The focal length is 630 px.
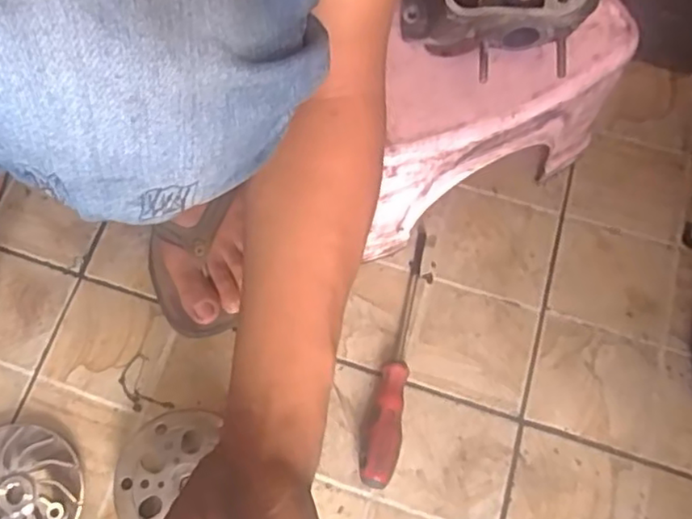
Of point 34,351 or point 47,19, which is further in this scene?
point 34,351

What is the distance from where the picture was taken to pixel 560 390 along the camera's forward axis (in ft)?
1.880

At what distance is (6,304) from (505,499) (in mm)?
454

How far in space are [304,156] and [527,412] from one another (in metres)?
0.315

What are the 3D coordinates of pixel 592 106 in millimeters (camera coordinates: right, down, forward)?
(191, -122, 575)

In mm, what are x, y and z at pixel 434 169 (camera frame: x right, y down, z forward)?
(61, -67, 509)

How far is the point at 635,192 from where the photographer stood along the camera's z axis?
0.661m

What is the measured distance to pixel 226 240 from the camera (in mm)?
540

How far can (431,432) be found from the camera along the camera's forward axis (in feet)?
1.766

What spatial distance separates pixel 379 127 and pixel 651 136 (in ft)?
1.299

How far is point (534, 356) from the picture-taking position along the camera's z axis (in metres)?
0.583

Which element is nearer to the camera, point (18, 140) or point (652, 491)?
point (18, 140)

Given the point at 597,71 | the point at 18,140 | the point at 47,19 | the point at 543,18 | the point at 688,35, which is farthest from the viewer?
the point at 688,35

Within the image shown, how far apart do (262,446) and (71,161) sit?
204 mm

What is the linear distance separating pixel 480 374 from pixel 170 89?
45.2 cm

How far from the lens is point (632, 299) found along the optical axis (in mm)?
618

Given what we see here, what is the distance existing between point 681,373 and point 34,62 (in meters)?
0.589

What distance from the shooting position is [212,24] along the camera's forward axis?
17.2 cm

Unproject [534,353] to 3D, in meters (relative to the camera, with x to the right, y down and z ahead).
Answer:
(0.154, 0.083, 0.583)

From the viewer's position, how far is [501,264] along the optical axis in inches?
24.11

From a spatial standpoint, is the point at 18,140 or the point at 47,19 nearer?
the point at 47,19

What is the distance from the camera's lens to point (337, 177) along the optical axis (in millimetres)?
372

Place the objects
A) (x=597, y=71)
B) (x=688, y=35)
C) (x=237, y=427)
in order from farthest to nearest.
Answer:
(x=688, y=35) > (x=597, y=71) > (x=237, y=427)
